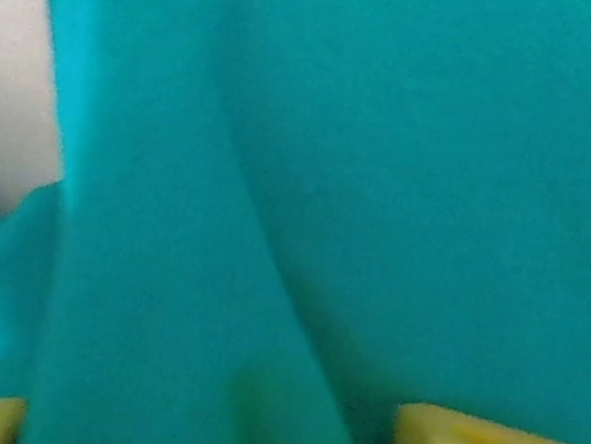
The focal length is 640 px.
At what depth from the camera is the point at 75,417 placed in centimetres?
7.6

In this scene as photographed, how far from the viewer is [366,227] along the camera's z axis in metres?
0.103

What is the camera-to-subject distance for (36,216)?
10.6 cm

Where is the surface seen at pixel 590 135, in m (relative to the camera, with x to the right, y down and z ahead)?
(0.048, -0.014, 0.111)

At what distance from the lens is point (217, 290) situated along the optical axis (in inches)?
3.50

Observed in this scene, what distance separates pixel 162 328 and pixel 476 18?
0.253 feet

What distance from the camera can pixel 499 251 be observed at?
103 millimetres

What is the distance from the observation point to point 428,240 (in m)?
0.103

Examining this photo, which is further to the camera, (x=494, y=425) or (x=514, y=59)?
(x=514, y=59)

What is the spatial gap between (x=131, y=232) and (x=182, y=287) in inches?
0.43

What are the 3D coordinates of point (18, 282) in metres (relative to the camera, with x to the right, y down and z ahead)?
(-0.045, 0.010, 0.098)

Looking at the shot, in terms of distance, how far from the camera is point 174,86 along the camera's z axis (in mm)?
102

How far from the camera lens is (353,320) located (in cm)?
9.8

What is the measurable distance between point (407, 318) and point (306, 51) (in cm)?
4.8

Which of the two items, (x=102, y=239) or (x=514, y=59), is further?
(x=514, y=59)

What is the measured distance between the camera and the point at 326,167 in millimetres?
105

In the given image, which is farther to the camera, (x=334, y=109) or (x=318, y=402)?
(x=334, y=109)

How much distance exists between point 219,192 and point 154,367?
0.092 feet

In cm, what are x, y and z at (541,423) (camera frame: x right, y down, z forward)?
(3.5, 2.9, 9.7)
